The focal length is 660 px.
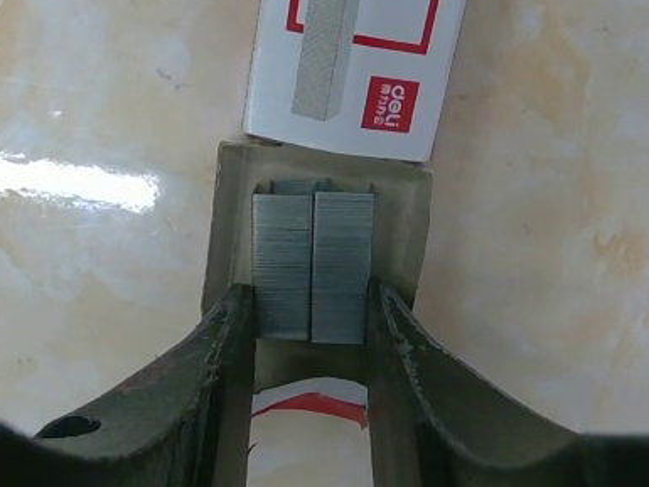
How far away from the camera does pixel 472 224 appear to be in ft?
0.497

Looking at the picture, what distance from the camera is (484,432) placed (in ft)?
0.238

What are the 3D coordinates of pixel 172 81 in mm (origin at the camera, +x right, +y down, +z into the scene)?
(-31, -33, 134)

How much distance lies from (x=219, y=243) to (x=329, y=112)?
0.132ft

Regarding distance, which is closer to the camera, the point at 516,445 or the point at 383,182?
the point at 516,445

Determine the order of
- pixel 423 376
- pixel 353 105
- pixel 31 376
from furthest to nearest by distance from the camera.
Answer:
1. pixel 31 376
2. pixel 353 105
3. pixel 423 376

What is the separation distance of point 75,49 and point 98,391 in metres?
0.080

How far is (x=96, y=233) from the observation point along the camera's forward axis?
0.145m

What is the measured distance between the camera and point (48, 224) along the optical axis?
0.143 m

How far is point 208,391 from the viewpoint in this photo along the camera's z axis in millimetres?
88

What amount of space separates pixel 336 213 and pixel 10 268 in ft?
0.239

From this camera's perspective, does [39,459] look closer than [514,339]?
Yes

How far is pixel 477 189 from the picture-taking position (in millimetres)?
148

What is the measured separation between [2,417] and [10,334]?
2.3 cm

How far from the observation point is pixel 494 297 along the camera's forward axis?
0.159 meters

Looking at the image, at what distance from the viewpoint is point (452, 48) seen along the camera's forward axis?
0.121m

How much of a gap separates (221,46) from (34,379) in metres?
0.089

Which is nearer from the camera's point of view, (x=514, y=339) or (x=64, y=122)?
(x=64, y=122)

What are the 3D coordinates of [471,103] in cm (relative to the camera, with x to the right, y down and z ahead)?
(3.2, -3.0, 14.1)

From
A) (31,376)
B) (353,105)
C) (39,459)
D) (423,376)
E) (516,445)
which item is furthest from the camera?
(31,376)

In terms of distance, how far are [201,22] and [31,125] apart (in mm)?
41

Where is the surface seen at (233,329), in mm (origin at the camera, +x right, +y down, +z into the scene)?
(-15, 14, 113)

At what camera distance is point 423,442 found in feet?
0.228
